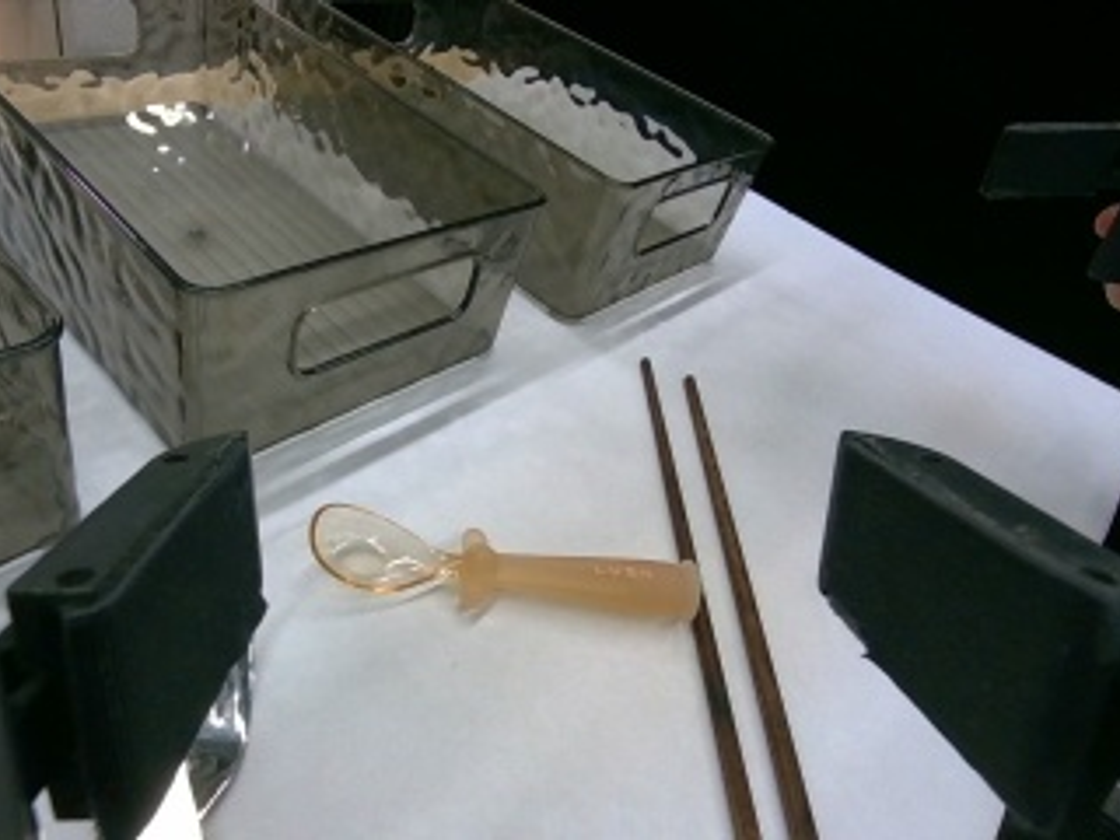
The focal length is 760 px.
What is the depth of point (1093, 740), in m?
0.06
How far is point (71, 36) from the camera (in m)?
0.38
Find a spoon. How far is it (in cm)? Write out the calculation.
Position in the image: (372, 551)
Endpoints: (310, 541), (697, 608)
Size in the image = √((697 - 310)² + (608 - 541)²) = 393 px
Physical size ≈ 12.9 cm
Depth = focal length × physical size / size in the image = 760 × 12.9 / 393 = 24.9 cm
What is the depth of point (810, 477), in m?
0.33
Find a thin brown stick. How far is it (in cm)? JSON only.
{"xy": [768, 694], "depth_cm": 24.3}
